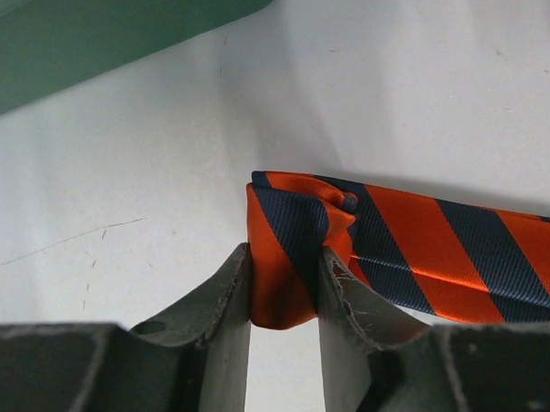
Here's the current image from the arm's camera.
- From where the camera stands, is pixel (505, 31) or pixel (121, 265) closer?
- pixel (505, 31)
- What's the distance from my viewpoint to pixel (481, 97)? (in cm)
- around 16cm
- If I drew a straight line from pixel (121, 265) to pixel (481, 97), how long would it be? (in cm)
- around 21cm
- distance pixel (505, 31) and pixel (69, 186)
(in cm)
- around 24cm
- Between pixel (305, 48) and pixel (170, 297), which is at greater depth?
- pixel (170, 297)
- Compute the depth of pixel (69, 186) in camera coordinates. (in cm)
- around 24cm
